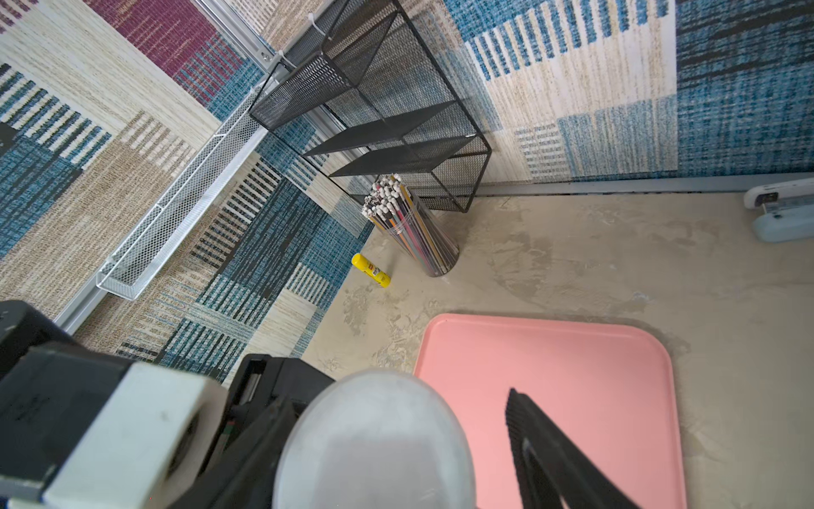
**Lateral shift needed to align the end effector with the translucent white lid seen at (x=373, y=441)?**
1 centimeter left.

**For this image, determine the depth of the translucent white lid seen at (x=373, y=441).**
Close to 8 centimeters.

